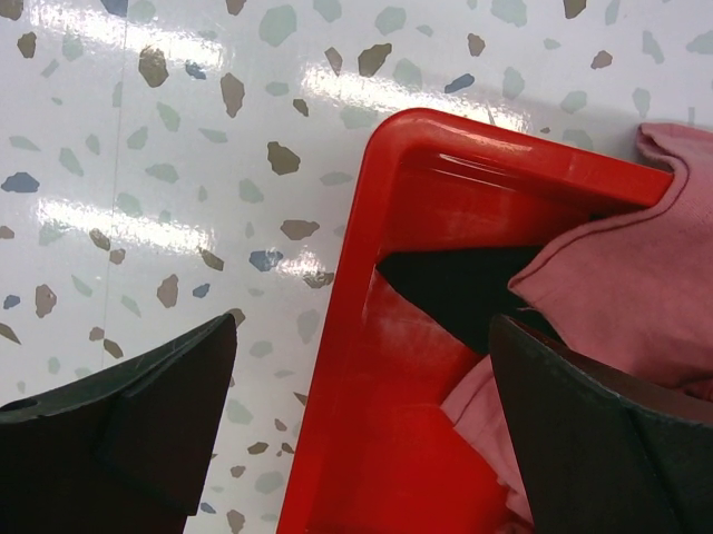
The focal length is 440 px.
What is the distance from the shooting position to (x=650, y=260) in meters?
0.205

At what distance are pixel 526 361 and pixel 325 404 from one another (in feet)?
0.319

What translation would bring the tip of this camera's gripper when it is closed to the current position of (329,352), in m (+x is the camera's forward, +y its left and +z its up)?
(0.030, 0.013, -0.014)

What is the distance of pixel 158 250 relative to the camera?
244mm

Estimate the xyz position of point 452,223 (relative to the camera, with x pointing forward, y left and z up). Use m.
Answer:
(0.242, -0.048, 0.028)

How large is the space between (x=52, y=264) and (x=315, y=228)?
0.150 metres

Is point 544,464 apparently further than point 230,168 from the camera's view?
No

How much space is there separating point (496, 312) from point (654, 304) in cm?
7.7

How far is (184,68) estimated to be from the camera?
0.719 feet

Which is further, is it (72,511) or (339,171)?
(339,171)

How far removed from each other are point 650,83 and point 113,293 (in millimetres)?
317

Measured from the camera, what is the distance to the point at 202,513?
11.64 inches

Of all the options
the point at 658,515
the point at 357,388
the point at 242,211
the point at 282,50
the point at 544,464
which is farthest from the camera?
the point at 357,388

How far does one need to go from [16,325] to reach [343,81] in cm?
23.4

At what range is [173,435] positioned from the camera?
10.1 centimetres

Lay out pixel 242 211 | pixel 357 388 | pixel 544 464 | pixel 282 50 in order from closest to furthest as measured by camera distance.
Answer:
pixel 544 464
pixel 282 50
pixel 242 211
pixel 357 388

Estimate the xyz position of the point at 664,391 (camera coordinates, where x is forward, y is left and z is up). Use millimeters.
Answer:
(84, -58, -23)

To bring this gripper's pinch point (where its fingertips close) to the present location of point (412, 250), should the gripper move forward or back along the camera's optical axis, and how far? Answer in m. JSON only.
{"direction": "forward", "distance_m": 0.095}

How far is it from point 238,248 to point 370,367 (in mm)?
104

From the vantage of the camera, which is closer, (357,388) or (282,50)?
(282,50)

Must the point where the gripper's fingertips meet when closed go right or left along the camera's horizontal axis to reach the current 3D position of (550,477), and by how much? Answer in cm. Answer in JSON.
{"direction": "right", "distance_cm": 4.5}

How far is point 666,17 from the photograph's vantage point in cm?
22.1

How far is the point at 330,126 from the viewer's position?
0.753 ft

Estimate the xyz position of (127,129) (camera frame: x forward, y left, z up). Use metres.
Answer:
(0.226, 0.124, 0.075)

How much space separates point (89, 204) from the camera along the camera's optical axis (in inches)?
9.28

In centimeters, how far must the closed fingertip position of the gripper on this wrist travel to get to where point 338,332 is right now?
3.0

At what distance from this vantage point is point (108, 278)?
0.248 meters
